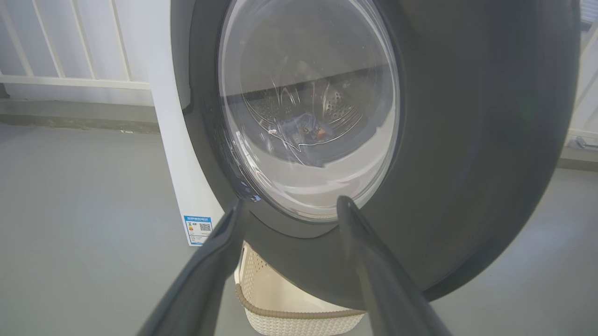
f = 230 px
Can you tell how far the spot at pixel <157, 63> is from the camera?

15.5 in.

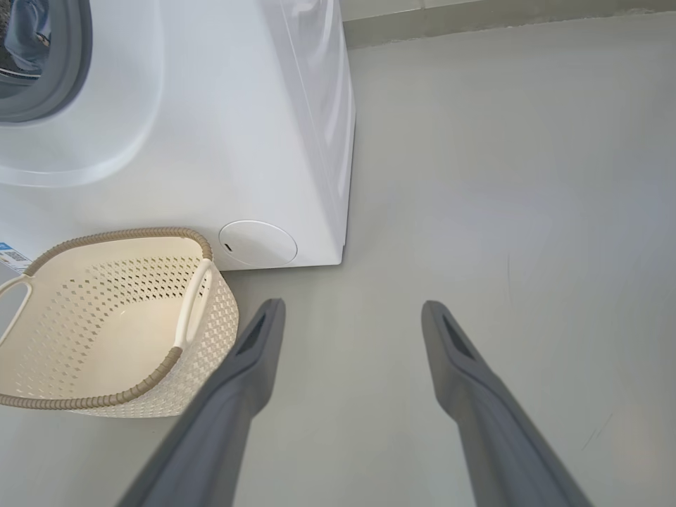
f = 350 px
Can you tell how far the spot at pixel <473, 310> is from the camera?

17.1 in.

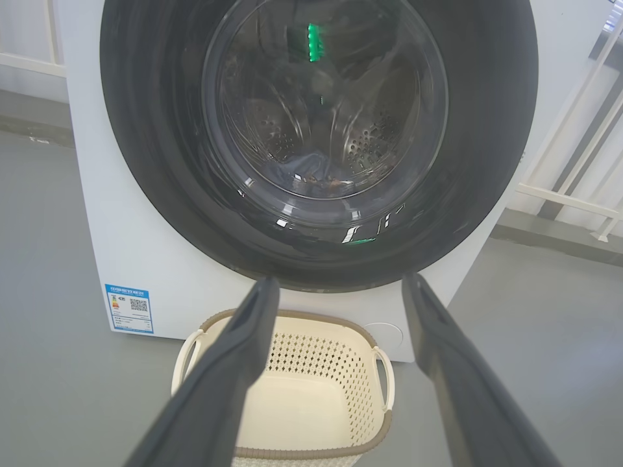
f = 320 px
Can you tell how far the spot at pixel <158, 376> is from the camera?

21.4 in.

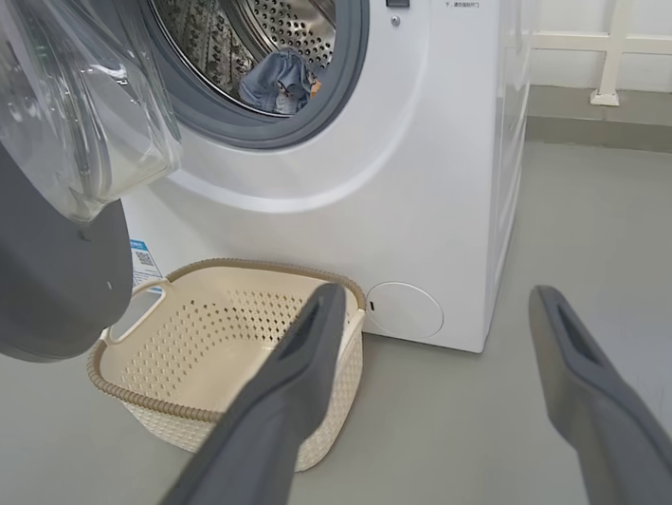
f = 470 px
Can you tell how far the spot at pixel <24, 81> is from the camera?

10.4 in.

